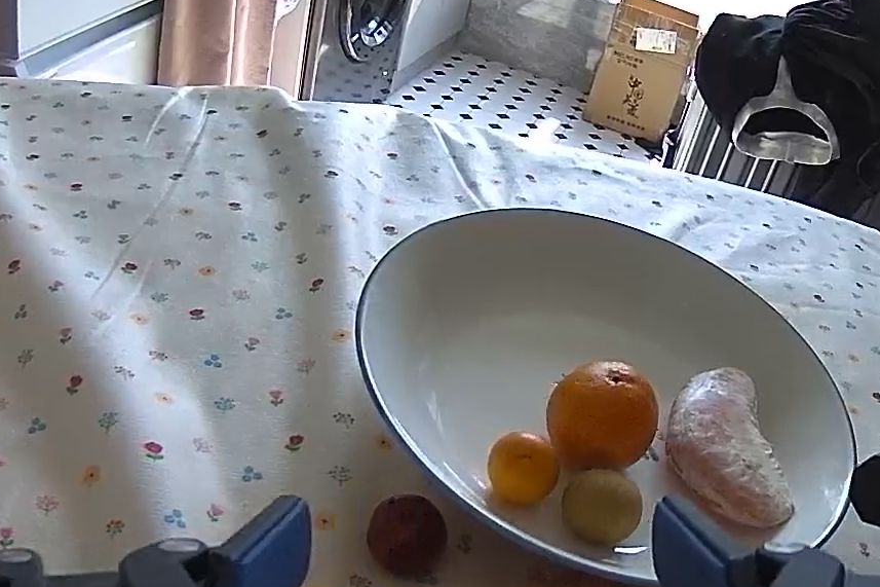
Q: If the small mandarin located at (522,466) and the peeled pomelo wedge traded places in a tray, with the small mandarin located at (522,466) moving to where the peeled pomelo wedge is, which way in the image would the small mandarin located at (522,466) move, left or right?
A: Right
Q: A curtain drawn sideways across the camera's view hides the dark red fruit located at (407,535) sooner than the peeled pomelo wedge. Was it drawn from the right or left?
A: Left
